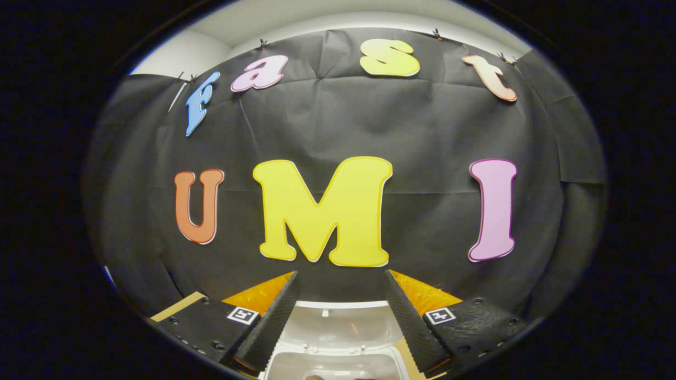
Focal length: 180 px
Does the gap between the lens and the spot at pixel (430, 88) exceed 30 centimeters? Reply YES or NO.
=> YES
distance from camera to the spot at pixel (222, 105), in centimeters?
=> 46.0 centimeters.
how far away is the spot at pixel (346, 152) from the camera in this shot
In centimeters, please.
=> The camera is 39.1 centimeters from the spot at pixel (346, 152).
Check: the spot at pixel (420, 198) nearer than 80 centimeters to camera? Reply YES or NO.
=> YES
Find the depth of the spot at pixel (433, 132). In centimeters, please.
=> 35.8 centimeters from the camera.
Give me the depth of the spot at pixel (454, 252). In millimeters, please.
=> The depth is 321 millimeters.
